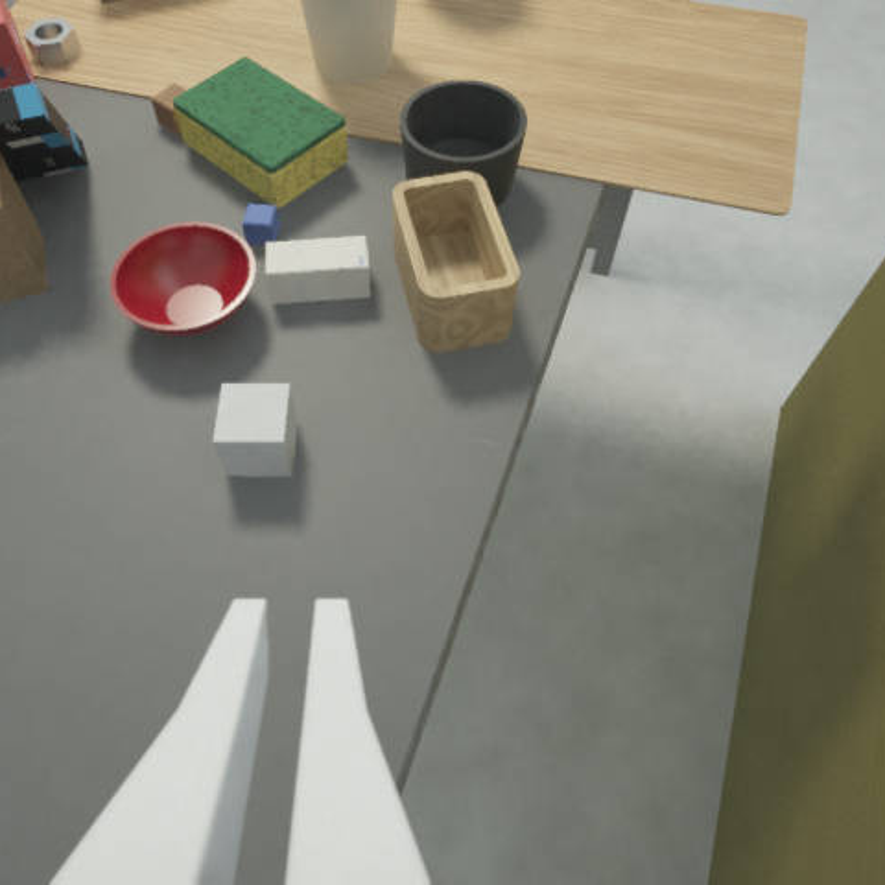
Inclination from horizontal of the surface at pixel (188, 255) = 49 deg
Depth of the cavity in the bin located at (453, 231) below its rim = 1.5 in
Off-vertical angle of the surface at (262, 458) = 0 deg
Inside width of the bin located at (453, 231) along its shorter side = 1.6 in
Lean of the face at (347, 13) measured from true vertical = 6 deg
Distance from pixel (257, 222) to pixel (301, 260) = 2.0 in
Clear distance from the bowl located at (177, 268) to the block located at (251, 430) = 1.7 in
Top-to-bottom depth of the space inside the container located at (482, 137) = 1.5 in
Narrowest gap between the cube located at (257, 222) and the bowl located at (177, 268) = 0.8 in
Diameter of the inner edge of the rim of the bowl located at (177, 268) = 2.9 in
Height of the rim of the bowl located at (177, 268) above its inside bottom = 1.1 in
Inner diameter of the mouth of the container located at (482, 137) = 2.7 in
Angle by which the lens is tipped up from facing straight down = 32 deg
